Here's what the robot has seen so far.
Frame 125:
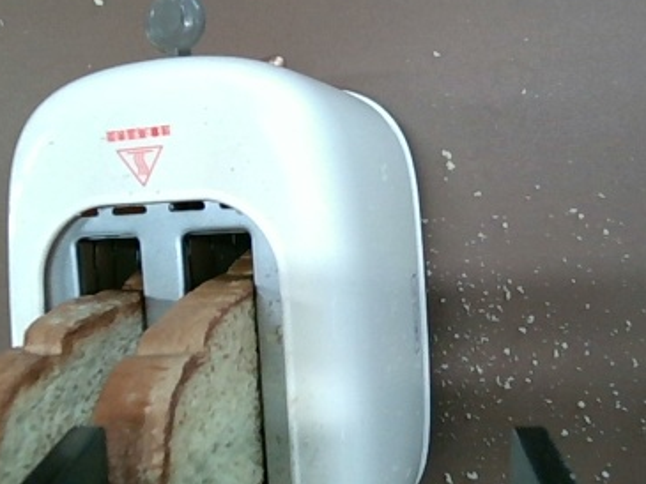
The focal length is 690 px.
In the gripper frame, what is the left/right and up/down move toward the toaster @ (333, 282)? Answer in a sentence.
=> For the TCP to aim directly at the toaster @ (333, 282), the required in-plane correction is 3 millimetres to the right and 25 millimetres up.
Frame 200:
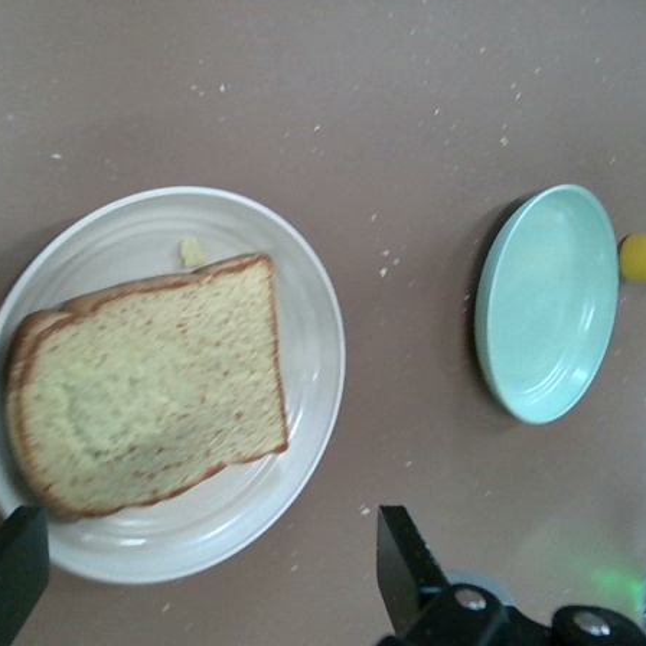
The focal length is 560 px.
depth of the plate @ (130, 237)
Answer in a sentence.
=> From the look of it, the plate @ (130, 237) is 270 millimetres from the camera.
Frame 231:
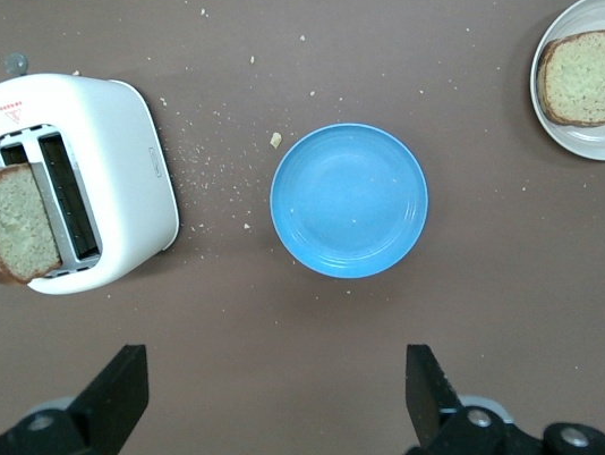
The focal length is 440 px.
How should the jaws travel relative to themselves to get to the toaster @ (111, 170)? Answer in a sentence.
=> I can touch the toaster @ (111, 170) with my fingertips by moving 186 millimetres to the left, 55 millimetres up and 280 millimetres forward.
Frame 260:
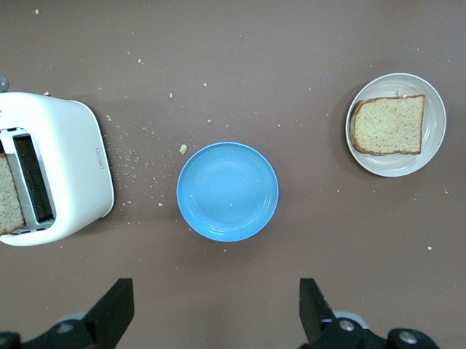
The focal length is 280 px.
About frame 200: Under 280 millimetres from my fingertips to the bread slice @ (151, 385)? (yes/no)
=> Yes.
